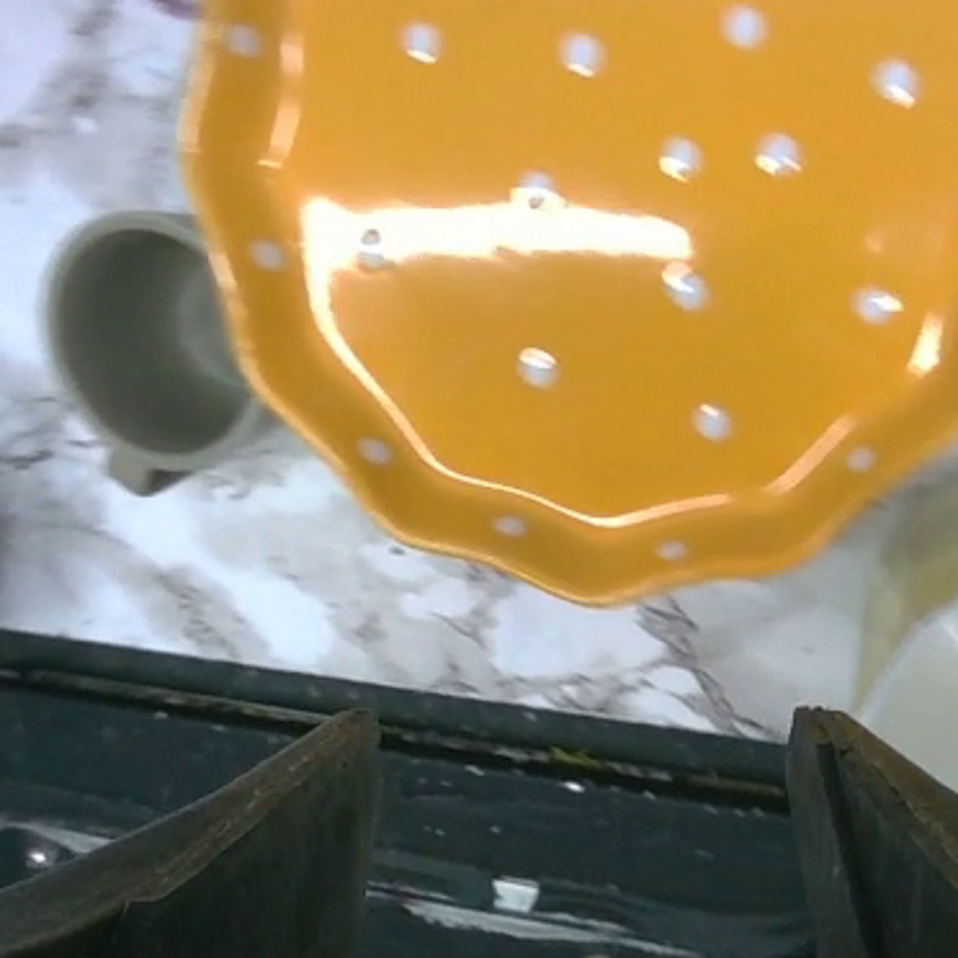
### If this photo were flipped top to bottom, which half would the part of the orange plate seen at (624, 276) appear in, left or right? Answer in JSON.
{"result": "right"}

### Want the orange plate seen at (624, 276) farther from the image centre? Push it from which side, left or right? Answer in JSON.
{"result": "left"}

